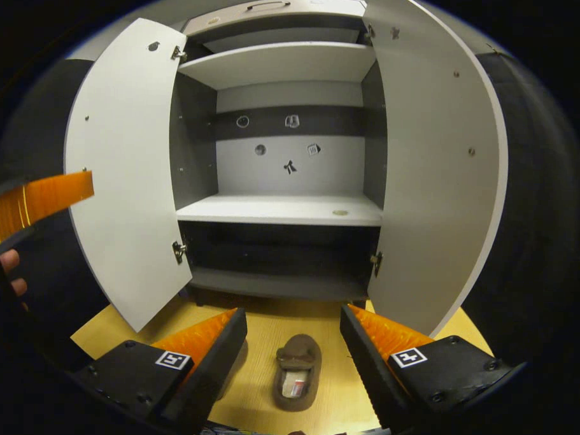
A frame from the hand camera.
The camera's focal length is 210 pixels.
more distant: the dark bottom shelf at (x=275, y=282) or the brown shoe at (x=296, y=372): the dark bottom shelf
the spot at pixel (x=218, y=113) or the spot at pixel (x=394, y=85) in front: the spot at pixel (x=394, y=85)
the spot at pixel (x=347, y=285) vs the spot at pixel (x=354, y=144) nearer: the spot at pixel (x=347, y=285)
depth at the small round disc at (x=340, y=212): 0.430 m
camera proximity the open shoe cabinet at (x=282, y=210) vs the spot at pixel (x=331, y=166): the open shoe cabinet at (x=282, y=210)
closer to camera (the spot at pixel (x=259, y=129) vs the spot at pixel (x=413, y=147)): the spot at pixel (x=413, y=147)
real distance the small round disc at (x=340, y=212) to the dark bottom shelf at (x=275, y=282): 0.260 m
